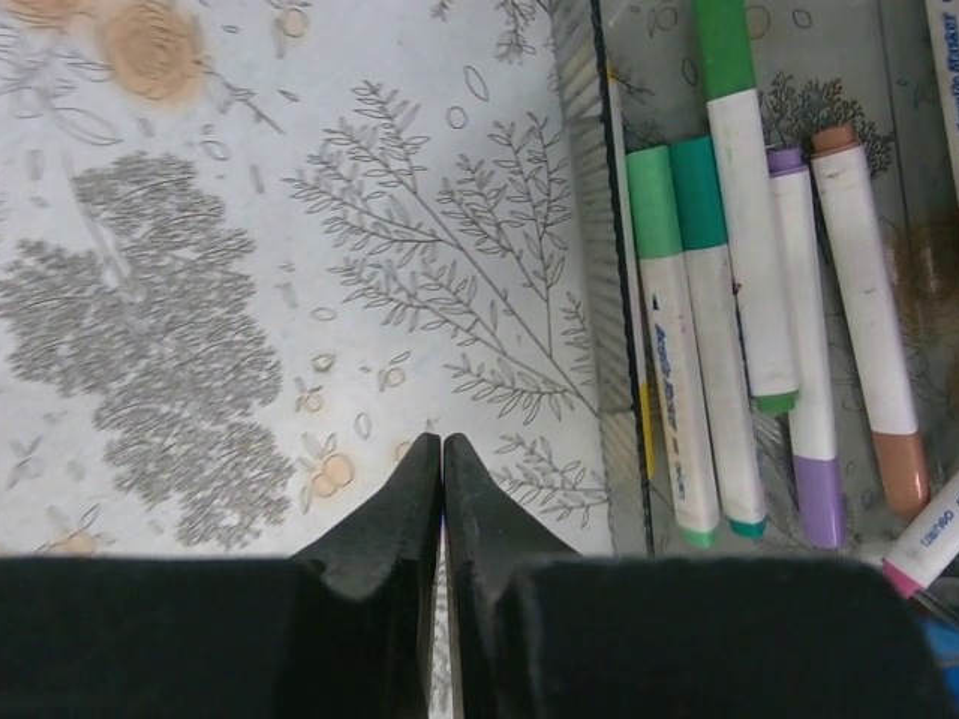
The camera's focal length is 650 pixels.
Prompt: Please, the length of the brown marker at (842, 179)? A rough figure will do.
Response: Approx. 5 in

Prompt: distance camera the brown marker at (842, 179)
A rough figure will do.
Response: Approx. 7 in

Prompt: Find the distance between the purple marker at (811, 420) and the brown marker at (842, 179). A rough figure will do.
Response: Approx. 3 in

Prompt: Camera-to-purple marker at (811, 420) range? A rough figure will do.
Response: Approx. 8 in

